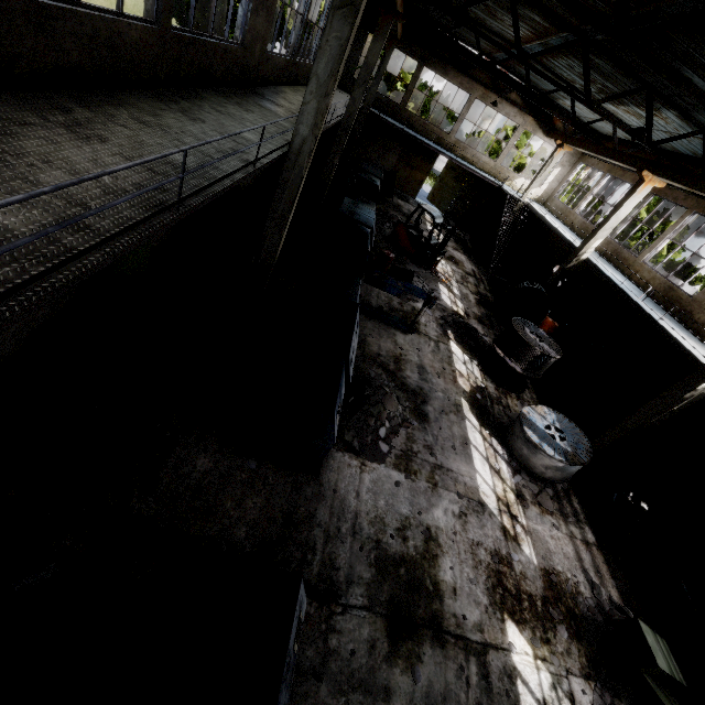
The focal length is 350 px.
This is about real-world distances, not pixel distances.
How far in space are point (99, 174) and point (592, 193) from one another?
2811 centimetres

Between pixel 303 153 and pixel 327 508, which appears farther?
pixel 303 153

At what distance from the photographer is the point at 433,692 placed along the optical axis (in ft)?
17.1

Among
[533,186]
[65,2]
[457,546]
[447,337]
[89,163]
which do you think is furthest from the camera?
[533,186]

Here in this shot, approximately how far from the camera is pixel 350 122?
14.6m

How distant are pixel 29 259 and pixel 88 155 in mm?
2106

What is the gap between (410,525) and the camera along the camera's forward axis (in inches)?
277

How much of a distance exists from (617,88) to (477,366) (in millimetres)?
12976

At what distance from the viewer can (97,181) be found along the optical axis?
3.60 meters

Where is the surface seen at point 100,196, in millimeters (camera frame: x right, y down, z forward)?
(-2453, -1519, 3436)

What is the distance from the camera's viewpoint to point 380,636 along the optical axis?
5438 mm

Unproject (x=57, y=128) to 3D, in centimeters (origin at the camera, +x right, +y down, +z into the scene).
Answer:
(-336, -255, 402)

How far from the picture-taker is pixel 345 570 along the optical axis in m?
5.91

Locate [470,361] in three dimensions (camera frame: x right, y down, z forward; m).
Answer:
(4.38, 0.35, 13.05)

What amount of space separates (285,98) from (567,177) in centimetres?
2324

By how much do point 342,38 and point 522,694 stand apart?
37.7 feet

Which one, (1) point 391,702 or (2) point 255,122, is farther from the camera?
(2) point 255,122

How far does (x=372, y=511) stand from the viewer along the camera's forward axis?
6.91 m

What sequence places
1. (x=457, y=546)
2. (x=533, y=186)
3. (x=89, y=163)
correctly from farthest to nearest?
(x=533, y=186)
(x=457, y=546)
(x=89, y=163)

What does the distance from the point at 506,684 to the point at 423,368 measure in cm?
745

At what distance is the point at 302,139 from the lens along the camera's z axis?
23.7 feet

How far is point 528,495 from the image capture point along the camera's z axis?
9188mm

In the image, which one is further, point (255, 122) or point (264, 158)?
point (255, 122)
